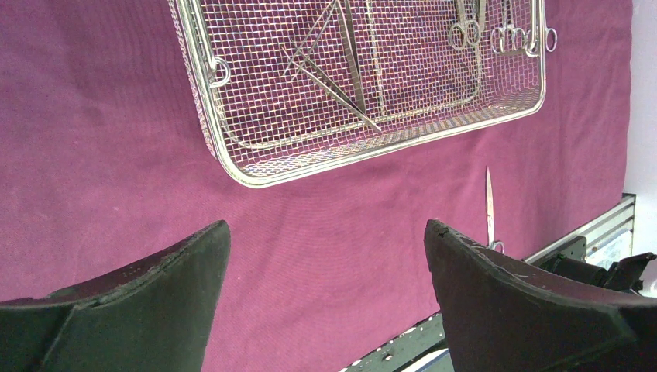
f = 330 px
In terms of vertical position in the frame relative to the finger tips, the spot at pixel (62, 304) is further down.
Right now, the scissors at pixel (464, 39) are 12.9 inches from the gripper tips.
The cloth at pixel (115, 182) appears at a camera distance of 8.9 inches.
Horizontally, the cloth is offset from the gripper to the left.
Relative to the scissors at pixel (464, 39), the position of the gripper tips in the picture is lower.
